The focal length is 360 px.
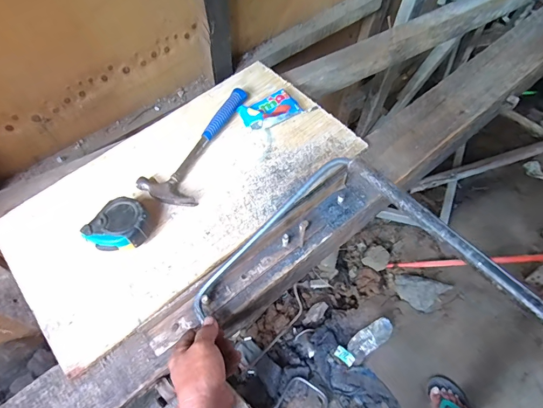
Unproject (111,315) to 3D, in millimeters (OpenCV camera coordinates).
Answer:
(-225, 157, 509)

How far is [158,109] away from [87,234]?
0.430 metres

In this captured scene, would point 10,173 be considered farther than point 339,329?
No

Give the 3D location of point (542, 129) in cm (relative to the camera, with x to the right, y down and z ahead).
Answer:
(130.5, -36.1, 174.2)

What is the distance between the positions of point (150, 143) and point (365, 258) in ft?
3.226

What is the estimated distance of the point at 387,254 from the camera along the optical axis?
137.4cm

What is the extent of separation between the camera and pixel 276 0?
93.9 cm

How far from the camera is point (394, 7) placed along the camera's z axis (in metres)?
1.188

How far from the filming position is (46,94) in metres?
0.692

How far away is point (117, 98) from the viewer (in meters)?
0.801

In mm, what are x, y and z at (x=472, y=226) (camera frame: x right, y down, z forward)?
(805, 89, 1452)

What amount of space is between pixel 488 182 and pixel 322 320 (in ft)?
3.035

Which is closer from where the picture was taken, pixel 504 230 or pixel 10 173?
pixel 10 173

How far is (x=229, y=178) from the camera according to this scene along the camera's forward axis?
0.618 metres

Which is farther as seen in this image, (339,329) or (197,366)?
(339,329)

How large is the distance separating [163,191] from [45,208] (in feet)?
0.661

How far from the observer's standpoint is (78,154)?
2.555ft

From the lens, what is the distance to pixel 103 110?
800mm

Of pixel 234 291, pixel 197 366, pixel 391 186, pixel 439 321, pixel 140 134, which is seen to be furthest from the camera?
pixel 439 321

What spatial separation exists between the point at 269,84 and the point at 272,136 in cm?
14.2

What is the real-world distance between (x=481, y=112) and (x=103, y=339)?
0.762 metres

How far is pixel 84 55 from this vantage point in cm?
68.2

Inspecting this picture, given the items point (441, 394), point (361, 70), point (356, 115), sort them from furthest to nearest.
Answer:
point (356, 115) > point (441, 394) > point (361, 70)
